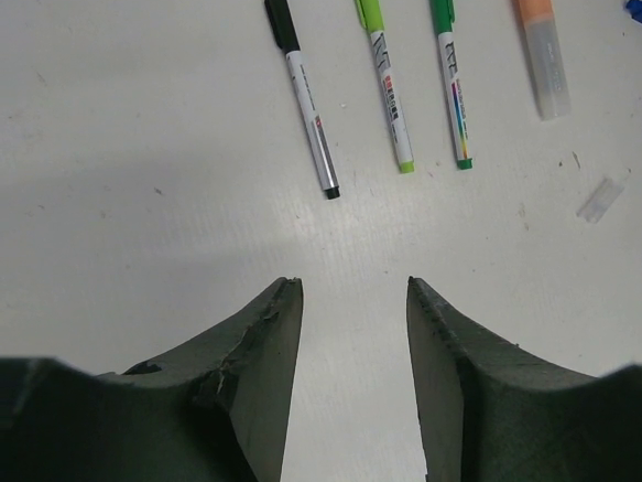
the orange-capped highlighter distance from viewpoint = 325 mm
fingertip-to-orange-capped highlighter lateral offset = 139 mm to the right
